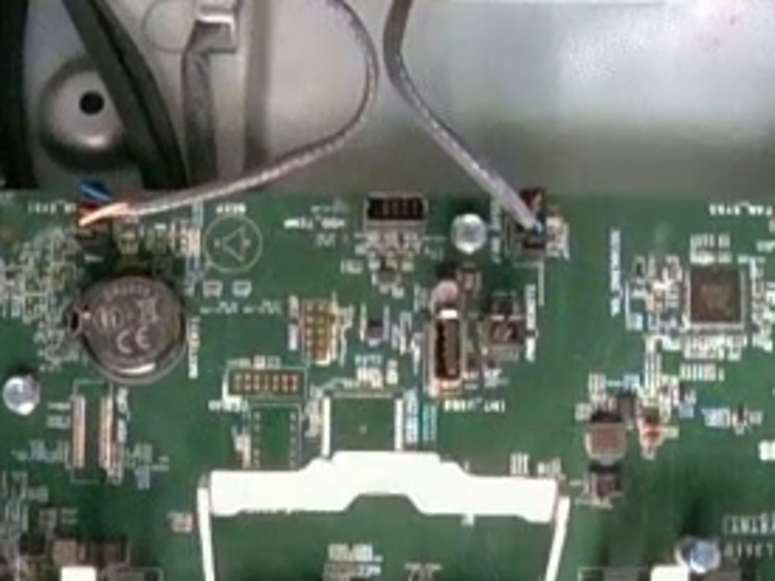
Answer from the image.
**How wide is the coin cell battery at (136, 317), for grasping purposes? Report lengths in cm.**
~2.3 cm

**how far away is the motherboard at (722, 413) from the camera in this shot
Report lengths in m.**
~0.232 m

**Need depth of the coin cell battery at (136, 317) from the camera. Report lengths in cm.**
~23.2 cm

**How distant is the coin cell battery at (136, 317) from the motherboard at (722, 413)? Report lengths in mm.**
~124 mm

